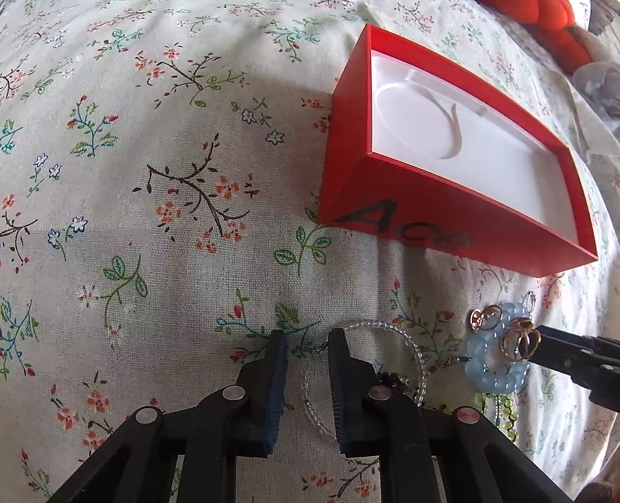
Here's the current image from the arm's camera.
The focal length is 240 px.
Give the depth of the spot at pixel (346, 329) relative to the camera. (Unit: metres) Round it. 0.13m
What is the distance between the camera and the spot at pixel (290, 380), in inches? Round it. 4in
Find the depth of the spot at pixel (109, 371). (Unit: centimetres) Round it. 9cm
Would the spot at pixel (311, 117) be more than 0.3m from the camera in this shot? no
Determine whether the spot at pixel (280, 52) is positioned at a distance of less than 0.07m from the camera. no
